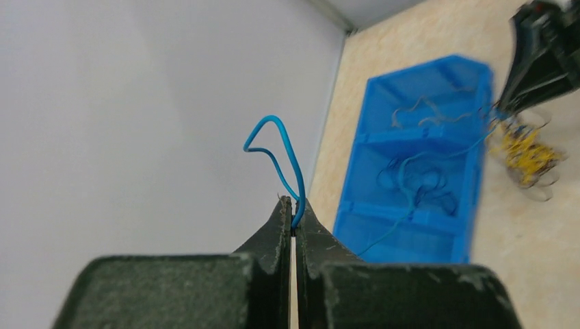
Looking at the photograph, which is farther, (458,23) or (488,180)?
(458,23)

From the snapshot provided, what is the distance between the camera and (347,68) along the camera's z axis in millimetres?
960

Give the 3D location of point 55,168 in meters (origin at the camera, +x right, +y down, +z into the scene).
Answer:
(-0.461, 0.008, 0.563)

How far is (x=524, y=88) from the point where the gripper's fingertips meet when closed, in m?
0.358

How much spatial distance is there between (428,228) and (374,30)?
0.661m

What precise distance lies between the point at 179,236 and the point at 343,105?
59.4cm

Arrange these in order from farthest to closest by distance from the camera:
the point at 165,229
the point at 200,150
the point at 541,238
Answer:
the point at 200,150 → the point at 165,229 → the point at 541,238

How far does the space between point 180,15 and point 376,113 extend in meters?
0.530

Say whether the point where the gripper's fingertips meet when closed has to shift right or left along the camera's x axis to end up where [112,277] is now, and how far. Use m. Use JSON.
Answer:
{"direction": "left", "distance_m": 0.021}

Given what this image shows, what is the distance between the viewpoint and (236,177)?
0.797 m

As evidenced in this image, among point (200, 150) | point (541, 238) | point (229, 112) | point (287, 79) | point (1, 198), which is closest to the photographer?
point (541, 238)

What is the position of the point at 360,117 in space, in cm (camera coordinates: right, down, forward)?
(15.0, -10.7, 67.3)

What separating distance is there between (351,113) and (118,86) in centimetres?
59.9

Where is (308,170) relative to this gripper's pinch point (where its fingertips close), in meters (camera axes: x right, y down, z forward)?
(0.045, -0.001, 0.797)

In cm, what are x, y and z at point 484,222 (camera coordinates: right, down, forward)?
(33.2, 10.1, 51.3)

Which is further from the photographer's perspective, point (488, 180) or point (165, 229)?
point (165, 229)

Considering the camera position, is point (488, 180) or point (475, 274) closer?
point (475, 274)

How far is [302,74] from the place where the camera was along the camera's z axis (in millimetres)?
943

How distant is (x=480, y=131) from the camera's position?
0.521m

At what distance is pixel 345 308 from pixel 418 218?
0.505 metres

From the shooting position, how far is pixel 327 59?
1009 mm

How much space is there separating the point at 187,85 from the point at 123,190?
0.285 meters

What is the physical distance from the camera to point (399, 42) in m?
0.816

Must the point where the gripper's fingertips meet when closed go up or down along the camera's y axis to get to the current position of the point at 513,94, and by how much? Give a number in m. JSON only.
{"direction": "up", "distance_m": 0.105}

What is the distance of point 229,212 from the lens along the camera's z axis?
2.568 feet

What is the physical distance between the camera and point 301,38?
94.2cm

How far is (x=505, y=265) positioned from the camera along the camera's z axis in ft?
1.543
